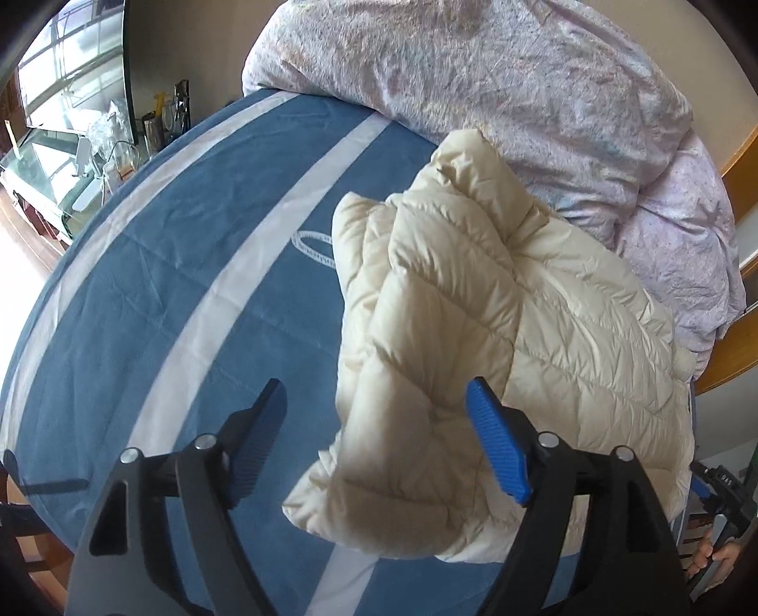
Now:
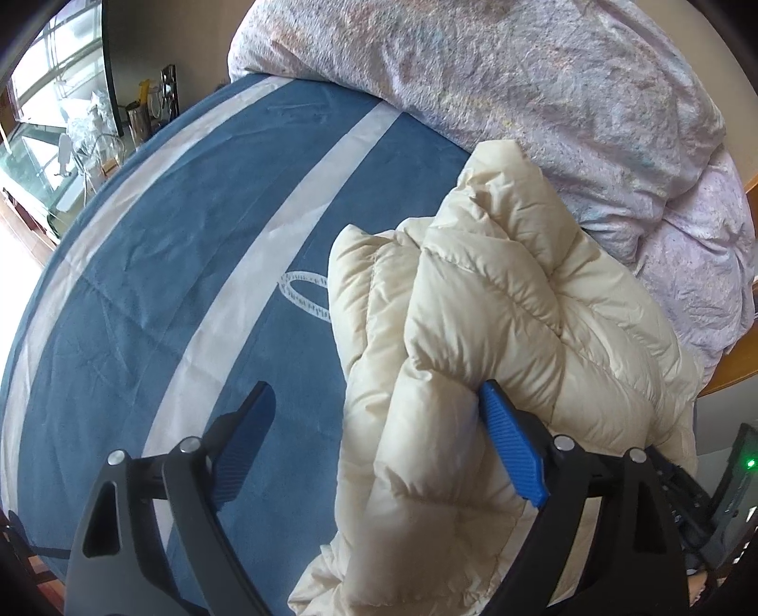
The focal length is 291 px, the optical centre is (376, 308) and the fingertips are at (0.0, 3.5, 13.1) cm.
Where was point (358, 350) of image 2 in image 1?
[355, 269]
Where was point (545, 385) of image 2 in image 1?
[506, 310]
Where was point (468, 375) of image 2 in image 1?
[440, 281]
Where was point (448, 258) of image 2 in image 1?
[418, 206]
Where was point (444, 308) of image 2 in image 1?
[416, 231]
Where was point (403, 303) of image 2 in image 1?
[389, 236]
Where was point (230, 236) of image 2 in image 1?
[251, 205]
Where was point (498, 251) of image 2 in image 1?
[458, 203]
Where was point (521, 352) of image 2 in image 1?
[482, 276]
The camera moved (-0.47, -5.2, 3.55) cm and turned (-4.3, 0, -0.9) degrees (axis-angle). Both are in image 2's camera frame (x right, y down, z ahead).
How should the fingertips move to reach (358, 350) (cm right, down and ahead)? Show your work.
Same point in image 1: (355, 269)
Lens distortion: small
With the camera's turn undone = (355, 269) rotated by (4.3, 0, 0.9) degrees = (356, 246)
Shift in y = 246 − 350 = -104 px
Pixels from centre = 246 − 308 = -62 px
Depth = (focal length × move down − pixels from centre × move ahead) / shift = (291 × (-5.2) − (-62) × 3.55) / (-104) = (-1513.2 − (-220.1)) / (-104) = -1293.1 / (-104) = 12.4 cm
Right of the camera = (x − centre x) × depth / focal length = (358 − 376) × 12.4 / 291 = -0.8 cm
Down from the camera = (y − centre y) × depth / focal length = (350 − 308) × 12.4 / 291 = 1.8 cm
From the fingertips = (right, down, depth) − fingertips = (-0.8, 1.8, 12.4) − (0.0, 3.5, 13.1) = (-0.8, -1.7, -0.7) cm
If I closed now, would that point be between the fingertips? maybe
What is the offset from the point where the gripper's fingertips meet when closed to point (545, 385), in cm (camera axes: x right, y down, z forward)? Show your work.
Same point in image 1: (506, 310)
Lens distortion: too large to triangulate
Depth by eye ≈ 12.0 cm
Right of the camera ≈ 8.2 cm
Down from the camera ≈ 3.7 cm
From the fingertips = (right, down, depth) − fingertips = (8.2, 3.7, 12.0) − (0.0, 3.5, 13.1) = (8.2, 0.2, -1.1) cm
If I closed now, would that point be between the fingertips? no
